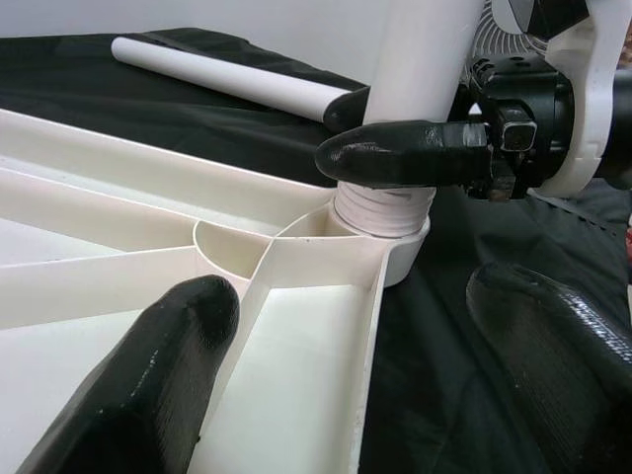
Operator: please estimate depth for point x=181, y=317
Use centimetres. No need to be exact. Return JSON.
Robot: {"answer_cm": 7}
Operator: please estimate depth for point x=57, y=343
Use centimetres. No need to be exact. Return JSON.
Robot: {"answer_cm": 16}
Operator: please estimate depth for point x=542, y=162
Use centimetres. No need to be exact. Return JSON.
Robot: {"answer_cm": 17}
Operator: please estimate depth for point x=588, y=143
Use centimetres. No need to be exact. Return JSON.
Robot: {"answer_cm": 16}
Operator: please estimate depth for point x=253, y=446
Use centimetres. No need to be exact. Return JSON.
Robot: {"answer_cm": 14}
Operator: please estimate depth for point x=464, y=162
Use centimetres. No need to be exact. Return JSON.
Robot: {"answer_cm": 16}
